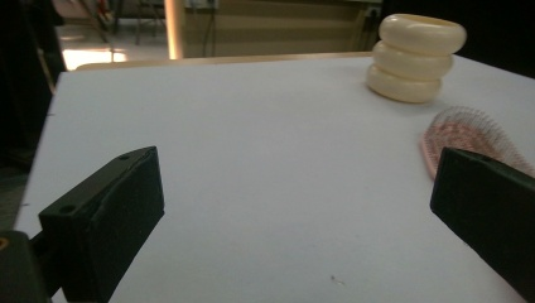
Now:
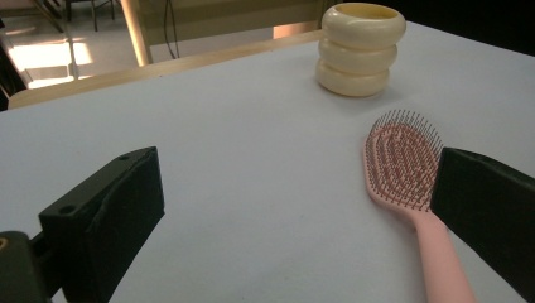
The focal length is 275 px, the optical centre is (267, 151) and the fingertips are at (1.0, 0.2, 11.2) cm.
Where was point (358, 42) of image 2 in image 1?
[417, 45]
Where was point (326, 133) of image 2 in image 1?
[381, 126]
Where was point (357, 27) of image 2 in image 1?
[417, 30]
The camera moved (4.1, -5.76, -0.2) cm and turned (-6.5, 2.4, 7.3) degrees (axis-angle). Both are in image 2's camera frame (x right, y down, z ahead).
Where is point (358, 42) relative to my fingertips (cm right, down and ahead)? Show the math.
In image 1: (417, 45)
Lens distortion: small
Corrected for the turn = (417, 45) rotated by (6.5, -2.4, -7.3) degrees = (393, -8)
Disparity in y = -8 - 42 = -50 px
Pixels from centre = -8 - 151 = -159 px
Depth = (focal length × move down - pixels from centre × move ahead) / disparity = (275 × (-5.76) - (-159) × (-0.2)) / (-50) = (-1584 - 31.8) / (-50) = -1615.8 / (-50) = 32.3 cm
Right of the camera ≈ 10.8 cm
Down from the camera ≈ -12.9 cm
Offset = (right, down, depth) - fingertips = (10.8, -12.9, 32.3) - (1.0, 0.2, 11.2) = (9.8, -13.1, 21.1) cm
Between the fingers? no
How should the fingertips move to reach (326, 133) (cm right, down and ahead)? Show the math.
In image 1: (381, 126)
Lens distortion: small
Corrected for the turn = (381, 126) rotated by (6.5, -2.4, -7.3) degrees = (364, 81)
Disparity in y = 81 - 133 = -52 px
Pixels from centre = 81 - 151 = -70 px
Depth = (focal length × move down - pixels from centre × move ahead) / disparity = (275 × (-5.76) - (-70) × (-0.2)) / (-52) = (-1584 - 14) / (-52) = -1598 / (-52) = 30.7 cm
Right of the camera = (x - centre x) × depth / focal length = (326 - 267) × 30.7 / 275 = 6.6 cm
Down from the camera = (y - centre y) × depth / focal length = (133 - 151) × 30.7 / 275 = -2.0 cm
Offset = (right, down, depth) - fingertips = (6.6, -2.0, 30.7) - (1.0, 0.2, 11.2) = (5.6, -2.2, 19.5) cm
Between the fingers? no
